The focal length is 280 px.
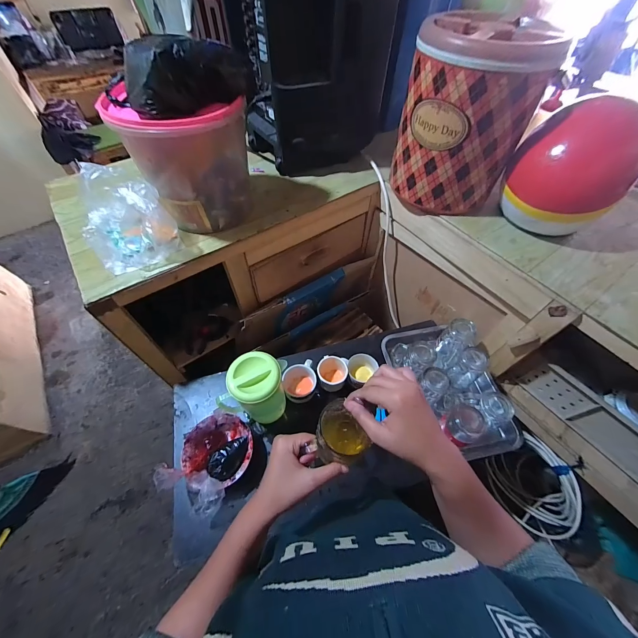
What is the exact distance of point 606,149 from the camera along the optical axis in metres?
0.526

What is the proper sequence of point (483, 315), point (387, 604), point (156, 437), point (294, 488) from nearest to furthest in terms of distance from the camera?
1. point (387, 604)
2. point (294, 488)
3. point (483, 315)
4. point (156, 437)

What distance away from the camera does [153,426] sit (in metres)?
1.488

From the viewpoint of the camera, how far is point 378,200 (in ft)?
2.832

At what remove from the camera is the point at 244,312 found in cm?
86.5

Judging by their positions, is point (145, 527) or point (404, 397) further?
point (145, 527)

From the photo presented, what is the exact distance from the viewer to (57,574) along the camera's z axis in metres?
1.142

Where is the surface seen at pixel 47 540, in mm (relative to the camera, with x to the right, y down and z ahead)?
(-1138, 927, 1174)

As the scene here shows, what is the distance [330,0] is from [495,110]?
391 mm

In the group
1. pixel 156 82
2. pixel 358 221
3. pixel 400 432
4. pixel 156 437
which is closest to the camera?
pixel 400 432

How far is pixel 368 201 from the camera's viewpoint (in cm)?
84.8

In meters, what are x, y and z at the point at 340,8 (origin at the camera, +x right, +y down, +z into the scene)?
(0.043, -0.626, 0.565)

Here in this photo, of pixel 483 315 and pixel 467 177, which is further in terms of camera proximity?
pixel 483 315

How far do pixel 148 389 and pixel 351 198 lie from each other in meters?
1.496

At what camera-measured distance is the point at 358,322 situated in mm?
1025

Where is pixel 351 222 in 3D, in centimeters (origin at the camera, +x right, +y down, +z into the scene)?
(10.2, -30.1, 87.1)

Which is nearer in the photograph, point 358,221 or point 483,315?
point 483,315

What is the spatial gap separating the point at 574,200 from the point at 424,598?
0.748 metres

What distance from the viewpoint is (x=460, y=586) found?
23.4cm

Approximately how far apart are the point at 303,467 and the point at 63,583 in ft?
5.157

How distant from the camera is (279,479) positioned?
35.6 cm

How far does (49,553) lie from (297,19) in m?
1.996

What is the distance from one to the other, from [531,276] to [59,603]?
2.013m
